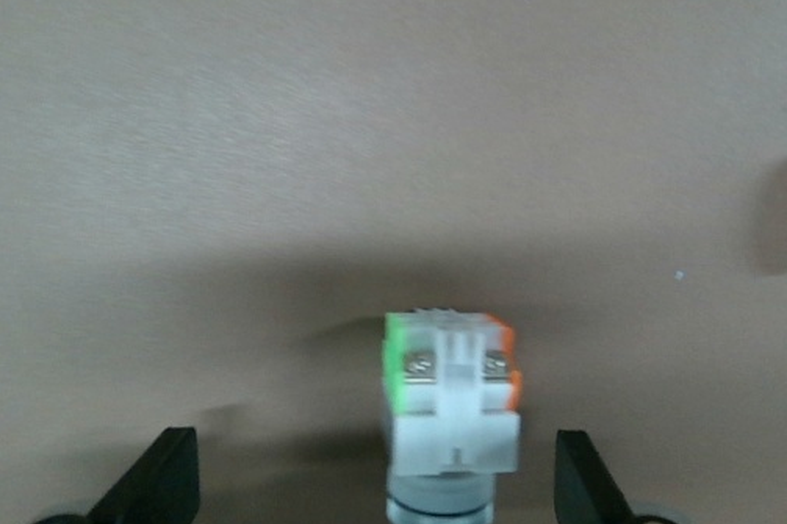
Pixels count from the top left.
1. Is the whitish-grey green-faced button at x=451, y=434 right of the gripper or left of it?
Should be right.
